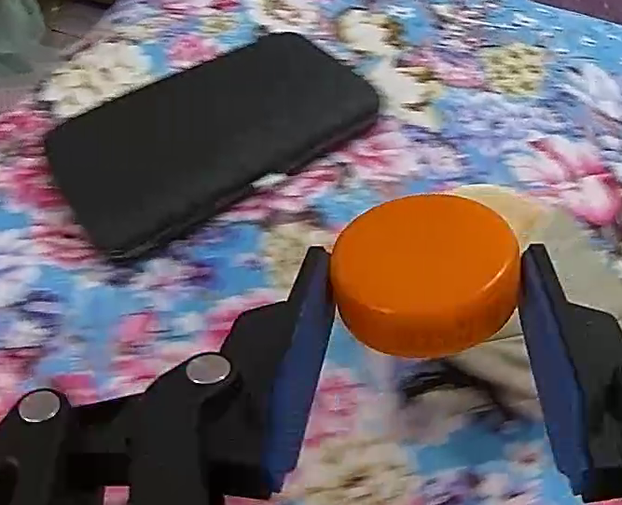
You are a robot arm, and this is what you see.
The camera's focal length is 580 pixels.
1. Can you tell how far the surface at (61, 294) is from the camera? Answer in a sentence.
The range from the camera to the surface at (61, 294) is 20.4 centimetres.
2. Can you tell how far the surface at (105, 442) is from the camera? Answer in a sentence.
The range from the camera to the surface at (105, 442) is 7.6 centimetres.
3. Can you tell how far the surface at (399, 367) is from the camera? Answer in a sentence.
The range from the camera to the surface at (399, 367) is 19.6 centimetres.
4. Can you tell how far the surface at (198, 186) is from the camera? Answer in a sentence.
The range from the camera to the surface at (198, 186) is 22.7 centimetres.
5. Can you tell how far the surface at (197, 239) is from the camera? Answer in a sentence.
The range from the camera to the surface at (197, 239) is 22.4 centimetres.
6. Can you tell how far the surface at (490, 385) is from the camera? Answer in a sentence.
The range from the camera to the surface at (490, 385) is 17.2 centimetres.
